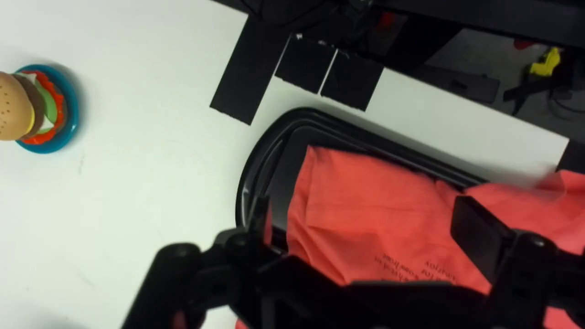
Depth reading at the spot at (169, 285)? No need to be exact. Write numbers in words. four inches
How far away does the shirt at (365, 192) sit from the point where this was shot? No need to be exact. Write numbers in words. thirteen inches
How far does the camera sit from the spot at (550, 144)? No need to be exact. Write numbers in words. thirteen inches
